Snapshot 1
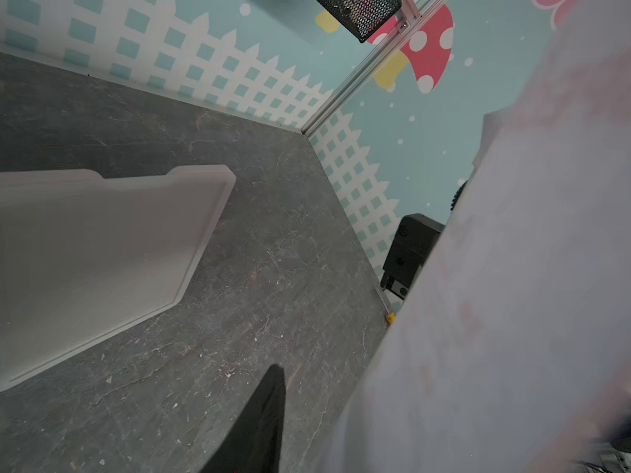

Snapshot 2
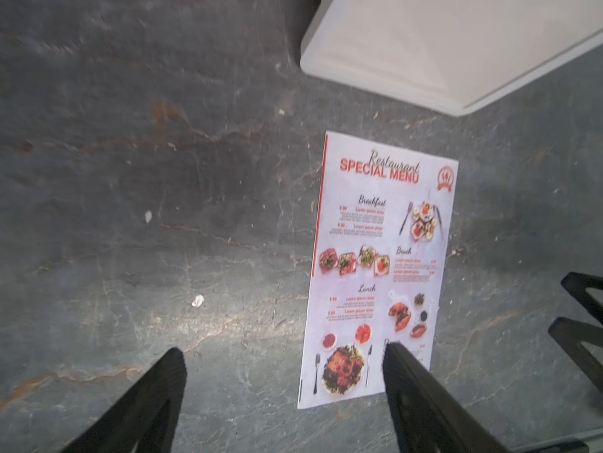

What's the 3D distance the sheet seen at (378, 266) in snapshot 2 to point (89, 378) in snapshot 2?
about 21.7 cm

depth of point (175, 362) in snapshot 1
about 35.1 cm

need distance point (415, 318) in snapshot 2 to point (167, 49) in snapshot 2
about 28.0 cm

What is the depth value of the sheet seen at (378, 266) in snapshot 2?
about 22.6 cm

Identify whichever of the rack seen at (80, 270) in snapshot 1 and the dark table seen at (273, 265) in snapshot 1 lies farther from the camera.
the dark table

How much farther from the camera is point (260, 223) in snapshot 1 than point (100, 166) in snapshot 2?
43.5 cm

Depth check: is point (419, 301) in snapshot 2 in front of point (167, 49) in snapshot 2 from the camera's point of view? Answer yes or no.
no

